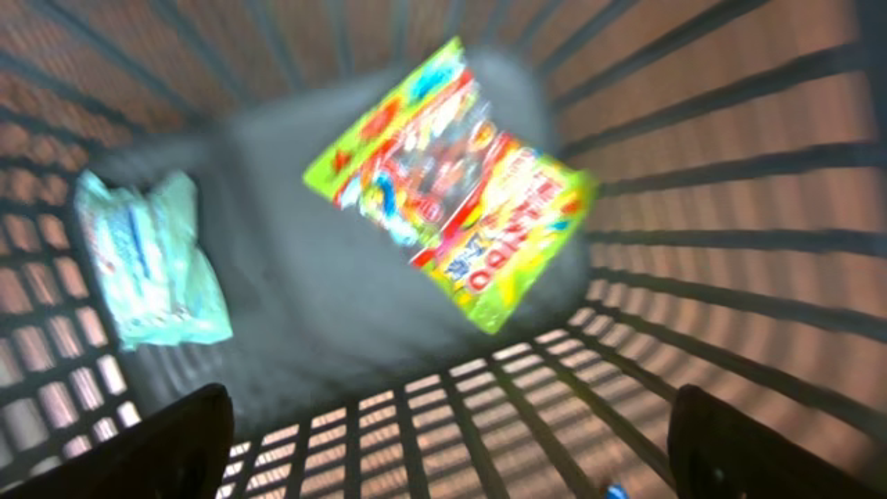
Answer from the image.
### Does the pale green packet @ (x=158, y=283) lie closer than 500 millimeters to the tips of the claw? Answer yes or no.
Yes

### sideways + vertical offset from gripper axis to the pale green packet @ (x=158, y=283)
To center the pale green packet @ (x=158, y=283) on the tool axis, the gripper moves 187 millimeters left and 75 millimeters down.

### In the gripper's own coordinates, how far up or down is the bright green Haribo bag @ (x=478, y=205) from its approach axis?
In the end effector's frame, the vertical correction needed to align with the bright green Haribo bag @ (x=478, y=205) is 51 millimeters down.

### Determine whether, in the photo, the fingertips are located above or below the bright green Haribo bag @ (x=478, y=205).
The fingertips appear below the bright green Haribo bag @ (x=478, y=205) in the photo.

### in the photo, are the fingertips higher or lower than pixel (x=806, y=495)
The fingertips are higher in the photo.

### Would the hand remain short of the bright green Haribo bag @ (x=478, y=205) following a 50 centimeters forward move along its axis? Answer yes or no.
No

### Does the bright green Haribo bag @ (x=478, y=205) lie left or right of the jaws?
Aligning the TCP with the bright green Haribo bag @ (x=478, y=205) requires a shift to the right.

